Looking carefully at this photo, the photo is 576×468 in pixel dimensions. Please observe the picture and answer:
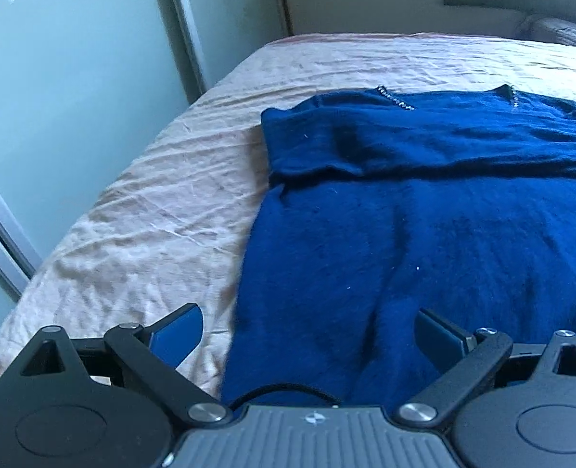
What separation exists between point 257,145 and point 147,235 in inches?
6.21

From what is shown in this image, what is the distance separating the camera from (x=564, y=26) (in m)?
0.84

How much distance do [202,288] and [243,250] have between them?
0.04 metres

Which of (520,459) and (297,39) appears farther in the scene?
(297,39)

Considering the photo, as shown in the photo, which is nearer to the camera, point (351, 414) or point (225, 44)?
point (351, 414)

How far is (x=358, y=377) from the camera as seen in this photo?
0.17m

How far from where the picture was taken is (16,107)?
1.630 feet

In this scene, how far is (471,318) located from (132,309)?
0.736 ft

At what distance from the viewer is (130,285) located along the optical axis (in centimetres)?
25.7

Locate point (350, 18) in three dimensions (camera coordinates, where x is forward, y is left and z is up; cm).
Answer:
(143.5, -27.6, 100.4)

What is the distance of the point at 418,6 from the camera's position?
128.2 centimetres

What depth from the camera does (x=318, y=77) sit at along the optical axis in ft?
1.75

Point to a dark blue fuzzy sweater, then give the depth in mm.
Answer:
(463, 229), 232 mm

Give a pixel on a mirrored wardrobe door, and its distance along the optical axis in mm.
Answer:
[54,46], 543 mm

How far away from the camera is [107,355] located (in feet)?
0.30

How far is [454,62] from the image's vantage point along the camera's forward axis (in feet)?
1.71

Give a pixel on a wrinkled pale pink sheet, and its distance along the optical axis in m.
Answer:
(135, 210), 0.336 m

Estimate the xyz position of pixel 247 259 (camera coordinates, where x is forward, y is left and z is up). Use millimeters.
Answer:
(247, 28, -18)

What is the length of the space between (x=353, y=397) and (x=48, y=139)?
720 mm

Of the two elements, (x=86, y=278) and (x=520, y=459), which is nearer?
(x=520, y=459)
